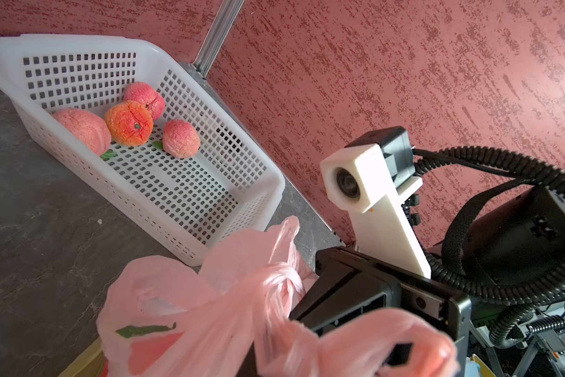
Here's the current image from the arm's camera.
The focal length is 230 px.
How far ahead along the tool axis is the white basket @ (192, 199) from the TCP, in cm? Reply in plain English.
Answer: The remaining forward travel before the fingers are even with the white basket @ (192, 199) is 32.8 cm.
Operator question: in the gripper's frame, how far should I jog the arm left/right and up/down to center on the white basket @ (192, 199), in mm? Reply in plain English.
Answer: The sideways and vertical offset from the gripper's axis to the white basket @ (192, 199) is 194 mm to the left and 98 mm down.
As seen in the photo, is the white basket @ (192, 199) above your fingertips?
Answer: Yes.
